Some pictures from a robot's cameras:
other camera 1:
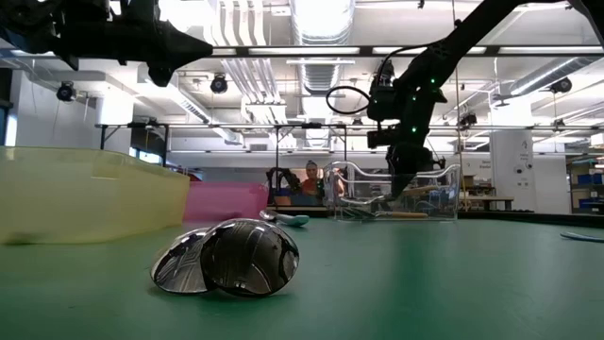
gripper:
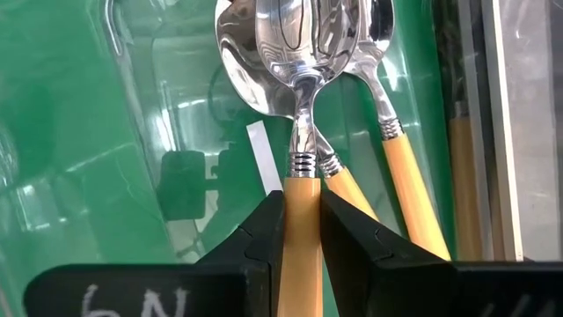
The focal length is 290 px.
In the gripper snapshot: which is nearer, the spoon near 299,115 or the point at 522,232 the spoon near 299,115
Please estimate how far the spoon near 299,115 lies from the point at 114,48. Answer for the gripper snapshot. 10.7 centimetres
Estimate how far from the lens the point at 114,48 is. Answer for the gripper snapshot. 14.4 centimetres
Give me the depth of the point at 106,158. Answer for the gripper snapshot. 14.7 centimetres
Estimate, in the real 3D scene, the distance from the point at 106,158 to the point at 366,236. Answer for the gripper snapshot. 13.6 centimetres
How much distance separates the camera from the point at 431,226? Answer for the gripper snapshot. 15.5 centimetres
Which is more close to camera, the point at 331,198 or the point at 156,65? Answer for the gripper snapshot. the point at 331,198
